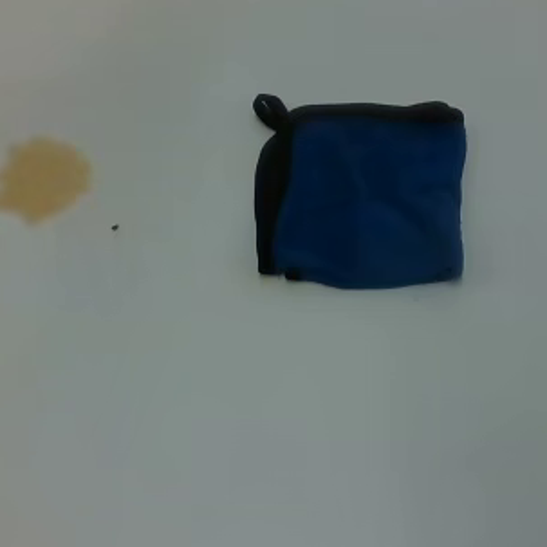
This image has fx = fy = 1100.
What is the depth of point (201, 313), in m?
0.558
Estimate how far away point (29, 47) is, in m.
0.659
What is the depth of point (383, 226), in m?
0.566
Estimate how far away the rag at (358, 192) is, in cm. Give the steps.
True size ≈ 11.0 cm
Endpoints: (254, 189), (462, 196)
Apparent size = √((462 − 254)² + (196 − 189)²) = 208 px
Depth = focal length × true size / apparent size = 1100 × 11.0 / 208 = 58.2 cm
